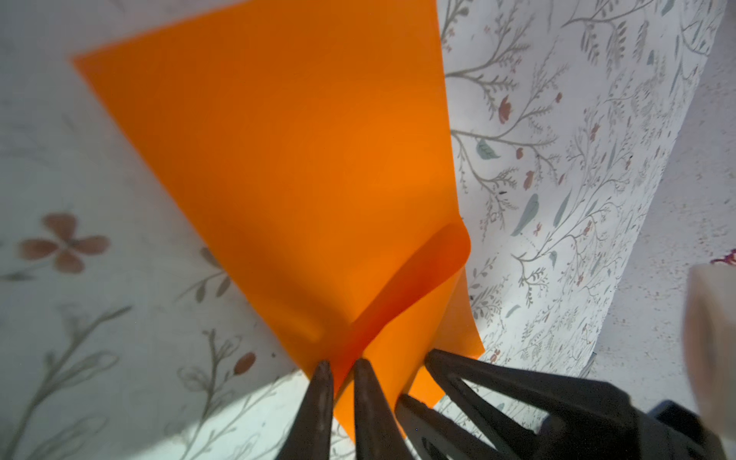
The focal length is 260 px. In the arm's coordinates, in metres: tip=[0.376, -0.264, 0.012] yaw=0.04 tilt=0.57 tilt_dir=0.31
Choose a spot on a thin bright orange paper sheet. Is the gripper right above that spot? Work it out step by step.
Thin bright orange paper sheet: pixel (277, 104)
Going straight down, the gripper lands at: (330, 356)
Offset right in the picture ~ -0.014 m
Offset up in the picture ~ 0.086 m
Picture right, in the arm's axes = (cos(yaw), sin(yaw)) = (cos(0.04), sin(0.04)) = (0.999, 0.040)
Picture up, in the arm's axes = (-sin(yaw), cos(yaw)) = (-0.040, 0.999)
Move = offset right * picture right + offset up * picture up = -0.014 * (0.999, 0.040) + 0.086 * (-0.040, 0.999) = (-0.017, 0.085) m
Goal = tip + move = (0.376, -0.264) + (-0.017, 0.085) = (0.359, -0.179) m
Distance to move = sqrt((-0.017)**2 + 0.085**2) = 0.087 m
Lined up (within 0.02 m)? 0.087 >= 0.02, so no
